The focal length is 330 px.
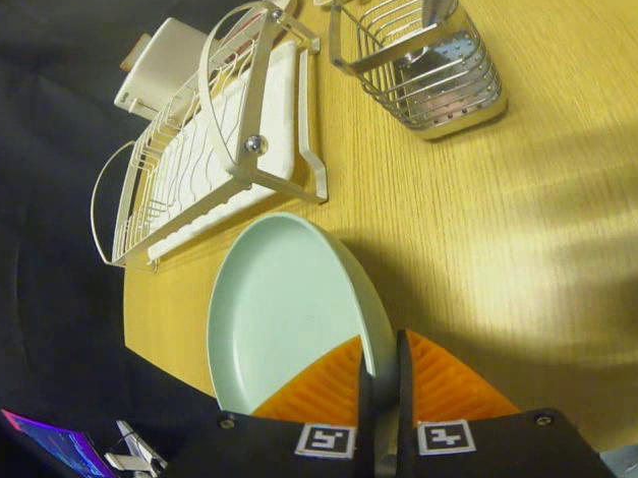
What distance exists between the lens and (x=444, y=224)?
0.623 ft

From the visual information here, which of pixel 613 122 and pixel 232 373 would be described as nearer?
pixel 613 122

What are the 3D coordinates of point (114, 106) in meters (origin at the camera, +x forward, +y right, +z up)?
(0.915, -0.748, 0.484)

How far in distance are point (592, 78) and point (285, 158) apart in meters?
0.249

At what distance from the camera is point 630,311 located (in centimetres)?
10.5

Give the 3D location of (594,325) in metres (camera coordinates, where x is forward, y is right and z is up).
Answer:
(0.118, 0.131, -0.055)

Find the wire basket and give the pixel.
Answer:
(430, 71)

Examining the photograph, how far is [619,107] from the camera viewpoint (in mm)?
117

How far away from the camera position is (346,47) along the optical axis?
11.79 inches

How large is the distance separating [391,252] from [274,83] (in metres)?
0.280

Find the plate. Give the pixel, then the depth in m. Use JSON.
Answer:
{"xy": [283, 315], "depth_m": 0.230}

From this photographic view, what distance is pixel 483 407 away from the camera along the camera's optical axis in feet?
0.267

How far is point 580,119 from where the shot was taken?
0.443ft

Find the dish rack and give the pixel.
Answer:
(217, 131)

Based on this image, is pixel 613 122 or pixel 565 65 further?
pixel 565 65

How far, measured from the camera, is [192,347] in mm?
377

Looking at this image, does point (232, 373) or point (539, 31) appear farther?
point (232, 373)

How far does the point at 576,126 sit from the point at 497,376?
0.558 ft

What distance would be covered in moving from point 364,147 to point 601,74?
0.610 ft

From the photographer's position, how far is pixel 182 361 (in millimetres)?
397
